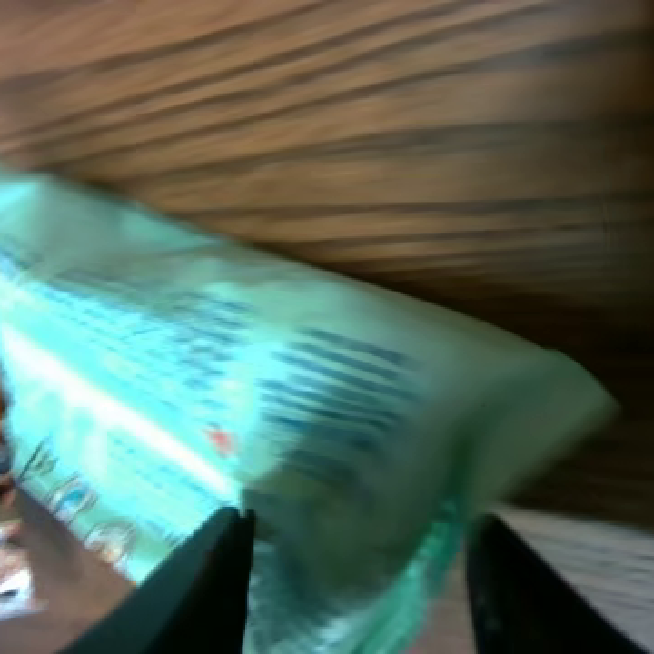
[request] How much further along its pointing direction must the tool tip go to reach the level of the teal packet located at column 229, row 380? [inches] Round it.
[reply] 1 in
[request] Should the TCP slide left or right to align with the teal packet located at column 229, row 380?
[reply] Left
